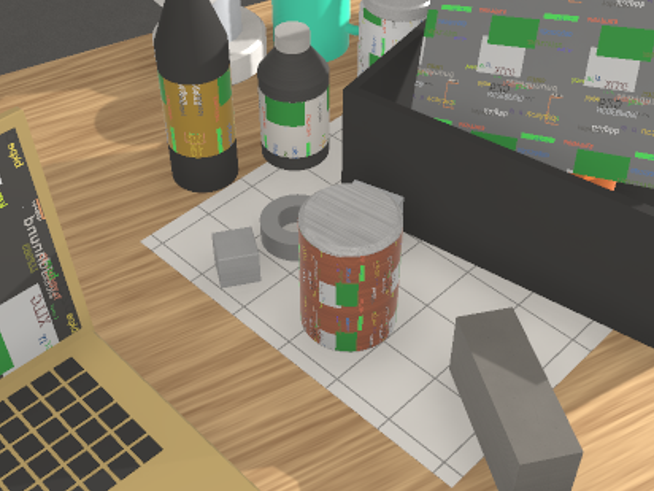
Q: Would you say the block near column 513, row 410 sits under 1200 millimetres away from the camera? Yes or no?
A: yes
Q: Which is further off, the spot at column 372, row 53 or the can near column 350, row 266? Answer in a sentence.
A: I think the spot at column 372, row 53.
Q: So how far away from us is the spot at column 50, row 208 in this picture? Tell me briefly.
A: Approximately 673 millimetres.
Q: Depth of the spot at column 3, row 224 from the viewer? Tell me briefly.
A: Somewhere near 651 millimetres.
